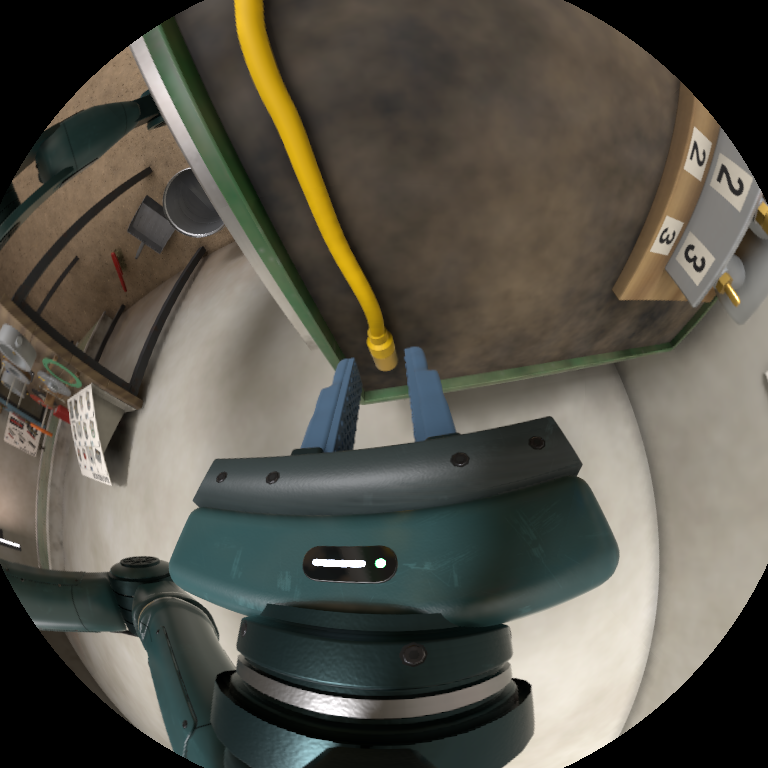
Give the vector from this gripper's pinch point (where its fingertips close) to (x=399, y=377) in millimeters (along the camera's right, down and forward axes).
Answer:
(15, 4, 78)

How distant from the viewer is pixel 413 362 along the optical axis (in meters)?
0.128

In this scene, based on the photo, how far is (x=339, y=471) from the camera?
0.062 metres

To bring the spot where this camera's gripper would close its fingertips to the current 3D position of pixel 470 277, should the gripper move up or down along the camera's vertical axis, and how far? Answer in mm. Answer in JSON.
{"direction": "up", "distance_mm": 51}

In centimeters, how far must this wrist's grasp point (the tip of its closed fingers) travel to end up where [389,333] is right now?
2.7

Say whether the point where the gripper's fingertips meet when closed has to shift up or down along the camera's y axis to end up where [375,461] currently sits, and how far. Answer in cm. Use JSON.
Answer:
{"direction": "down", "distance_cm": 3.0}

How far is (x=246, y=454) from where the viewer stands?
42.8cm

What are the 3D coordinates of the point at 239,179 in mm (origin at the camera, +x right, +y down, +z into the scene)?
(-56, -80, 65)

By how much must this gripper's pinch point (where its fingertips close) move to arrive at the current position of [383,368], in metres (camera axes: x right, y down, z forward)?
(0.000, -0.001, 0.029)

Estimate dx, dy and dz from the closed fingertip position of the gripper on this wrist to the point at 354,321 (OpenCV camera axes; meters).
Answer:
(-0.018, -0.030, 0.007)

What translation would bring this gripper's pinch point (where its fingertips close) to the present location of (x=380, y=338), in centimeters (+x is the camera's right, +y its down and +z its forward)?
(-0.1, -1.8, 0.2)

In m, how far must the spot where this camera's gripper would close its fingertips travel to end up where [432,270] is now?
0.063

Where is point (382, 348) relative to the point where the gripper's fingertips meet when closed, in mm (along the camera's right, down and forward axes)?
(0, -13, 9)

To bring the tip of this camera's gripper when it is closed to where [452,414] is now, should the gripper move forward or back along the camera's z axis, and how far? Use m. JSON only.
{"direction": "forward", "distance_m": 0.244}

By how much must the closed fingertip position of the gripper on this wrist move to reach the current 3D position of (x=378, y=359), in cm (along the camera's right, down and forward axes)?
(-0.3, -0.7, 1.9)

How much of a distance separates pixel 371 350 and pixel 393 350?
0.050 ft

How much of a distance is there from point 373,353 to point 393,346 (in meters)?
0.014

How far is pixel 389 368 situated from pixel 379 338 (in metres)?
0.033

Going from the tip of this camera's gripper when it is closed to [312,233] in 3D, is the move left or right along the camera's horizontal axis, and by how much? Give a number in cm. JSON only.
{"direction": "left", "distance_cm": 3.2}

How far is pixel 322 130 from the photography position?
5.8cm
